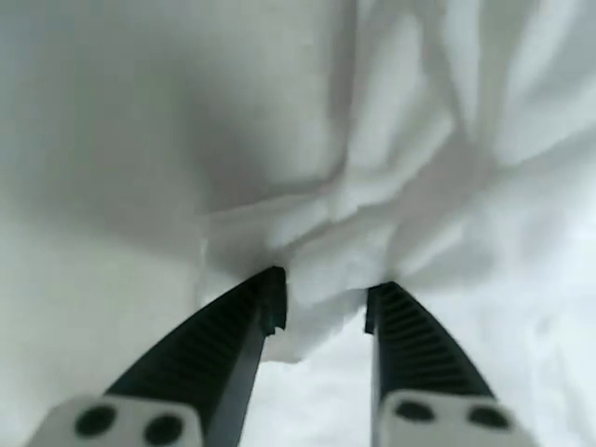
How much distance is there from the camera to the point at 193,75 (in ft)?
0.312

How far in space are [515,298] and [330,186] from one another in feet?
0.207

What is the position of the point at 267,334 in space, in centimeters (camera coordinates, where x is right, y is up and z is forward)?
(-1.1, -3.2, 12.1)

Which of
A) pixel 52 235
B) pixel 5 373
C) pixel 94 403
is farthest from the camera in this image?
pixel 5 373

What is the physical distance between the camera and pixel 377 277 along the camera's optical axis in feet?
0.400

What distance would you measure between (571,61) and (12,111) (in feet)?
0.425

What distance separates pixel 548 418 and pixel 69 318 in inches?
6.45

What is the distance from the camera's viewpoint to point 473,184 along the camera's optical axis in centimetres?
10.7

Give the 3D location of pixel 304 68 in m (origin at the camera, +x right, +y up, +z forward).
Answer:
(-0.001, 0.034, 0.093)

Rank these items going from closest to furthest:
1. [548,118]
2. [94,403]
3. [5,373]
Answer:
[94,403], [548,118], [5,373]

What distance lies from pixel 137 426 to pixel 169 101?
0.068m

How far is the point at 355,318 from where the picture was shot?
12.9 centimetres

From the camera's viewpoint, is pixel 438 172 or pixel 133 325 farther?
pixel 133 325

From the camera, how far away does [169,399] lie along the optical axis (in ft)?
0.263

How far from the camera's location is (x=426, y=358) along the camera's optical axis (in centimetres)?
9.2

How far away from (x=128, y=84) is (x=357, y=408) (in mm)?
124

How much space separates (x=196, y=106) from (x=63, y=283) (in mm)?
73

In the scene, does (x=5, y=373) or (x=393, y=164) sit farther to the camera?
(x=5, y=373)

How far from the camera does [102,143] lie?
0.105 meters

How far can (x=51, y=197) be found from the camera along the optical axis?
0.372ft

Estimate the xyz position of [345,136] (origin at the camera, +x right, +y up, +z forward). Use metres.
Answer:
(0.009, 0.021, 0.100)

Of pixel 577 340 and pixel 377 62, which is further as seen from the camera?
pixel 577 340

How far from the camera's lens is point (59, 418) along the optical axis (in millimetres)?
72
